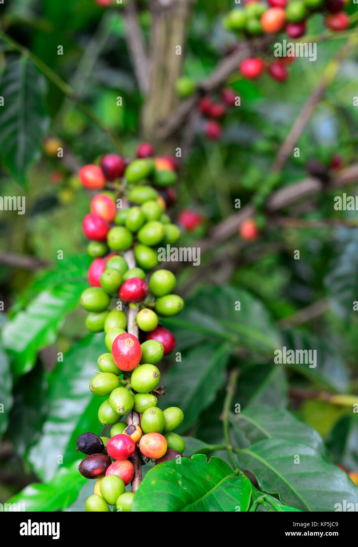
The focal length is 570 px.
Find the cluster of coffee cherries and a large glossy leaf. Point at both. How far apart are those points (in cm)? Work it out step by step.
Cluster of coffee cherries: at (146, 304), depth ≈ 26.0 cm
Large glossy leaf: at (69, 407), depth ≈ 29.8 cm
Offset in the image plane ≈ 7.0 cm
Depth offset = 29.8 - 26.0 = 3.8 cm
Total distance = √(offset in the image plane² + depth offset²) = √(7.0² + 3.8²) = 8.0 cm
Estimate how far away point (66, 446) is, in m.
0.291
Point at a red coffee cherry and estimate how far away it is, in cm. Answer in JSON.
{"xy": [126, 352], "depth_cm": 21.6}
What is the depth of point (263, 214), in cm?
41.5
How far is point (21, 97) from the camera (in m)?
0.340
